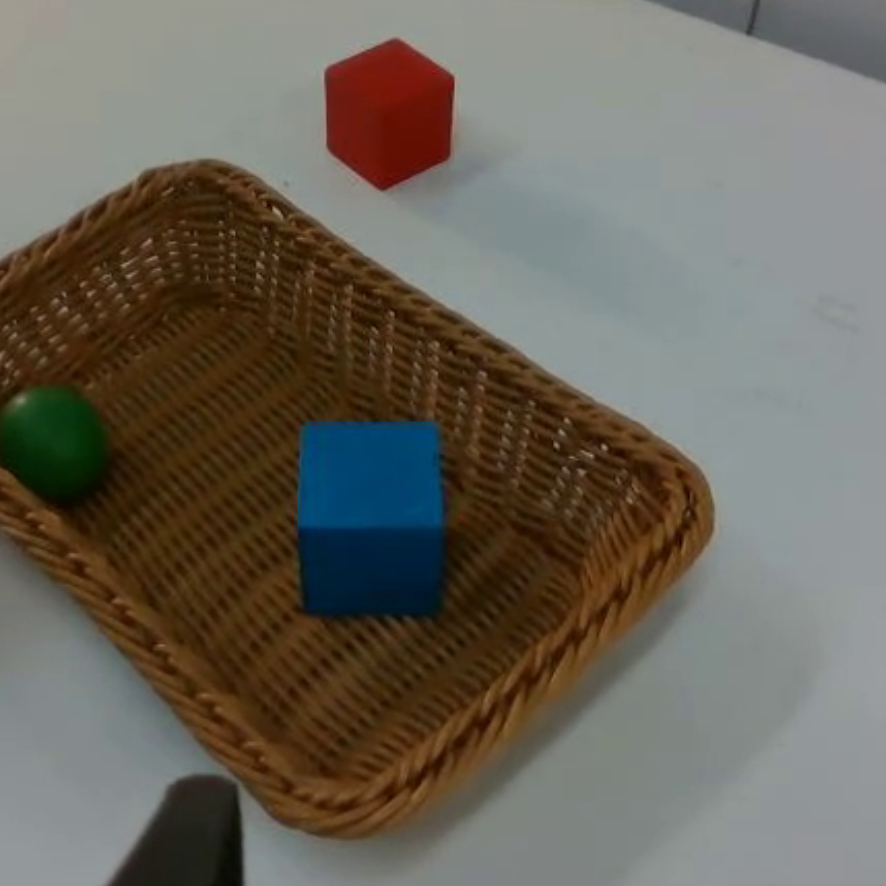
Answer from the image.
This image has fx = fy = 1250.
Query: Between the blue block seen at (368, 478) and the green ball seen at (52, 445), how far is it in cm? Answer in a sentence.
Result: I'd say 13 centimetres.
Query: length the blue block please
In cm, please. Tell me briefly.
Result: Best guess, 7 centimetres.
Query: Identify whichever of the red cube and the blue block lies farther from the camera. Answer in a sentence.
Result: The red cube lies farther out.
